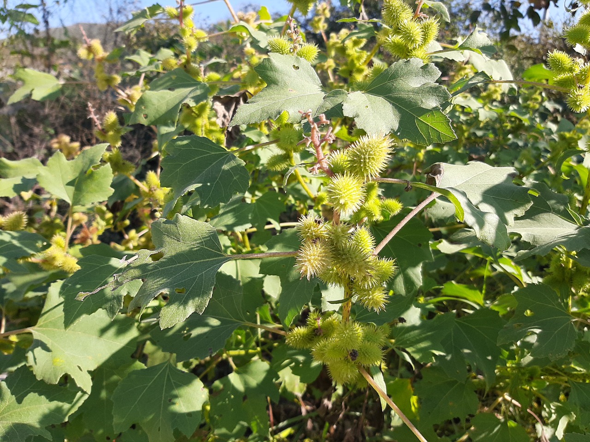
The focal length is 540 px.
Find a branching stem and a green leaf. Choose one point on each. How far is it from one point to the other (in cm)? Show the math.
Branching stem: at (404, 222), depth ≈ 26.9 cm
Green leaf: at (177, 268), depth ≈ 27.2 cm
Offset in the image plane ≈ 11.7 cm
Depth offset = 27.2 - 26.9 = 0.3 cm
Total distance = √(offset in the image plane² + depth offset²) = √(11.7² + 0.3²) = 11.7 cm
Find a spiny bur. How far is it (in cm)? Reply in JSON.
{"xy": [368, 155], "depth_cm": 25.8}
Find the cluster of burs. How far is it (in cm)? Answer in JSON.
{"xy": [349, 259], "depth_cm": 24.7}
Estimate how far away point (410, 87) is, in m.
0.26
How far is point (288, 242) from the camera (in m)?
0.34
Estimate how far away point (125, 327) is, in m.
0.34
